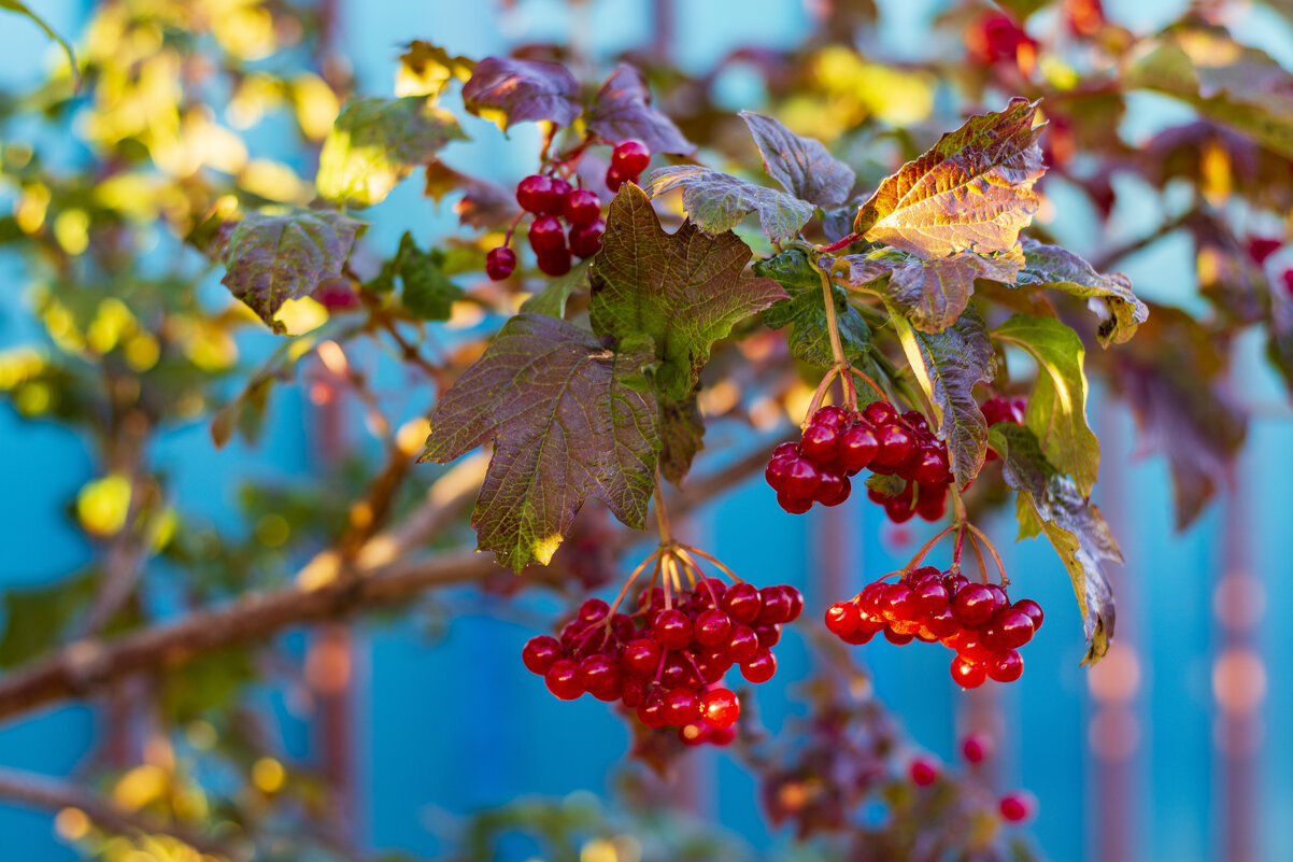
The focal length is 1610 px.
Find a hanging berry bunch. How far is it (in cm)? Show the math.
Location: (669, 645)
Edges: (531, 670), (800, 611)
Span in pixels = sqrt((800 - 531)^2 + (670 - 611)^2) = 275 px
Physical span: about 6.8 cm
Depth = focal length * physical span / span in pixels = 1610 * 6.8 / 275 = 39.8 cm
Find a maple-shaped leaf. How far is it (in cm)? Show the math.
Location: (551, 433)
Edges: (501, 564), (590, 334)
Span in pixels = sqrt((590 - 501)^2 + (564 - 334)^2) = 247 px
Physical span: about 5.8 cm
Depth = focal length * physical span / span in pixels = 1610 * 5.8 / 247 = 37.8 cm
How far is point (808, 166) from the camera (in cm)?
41.9
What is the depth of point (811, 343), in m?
0.372
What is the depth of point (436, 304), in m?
0.468
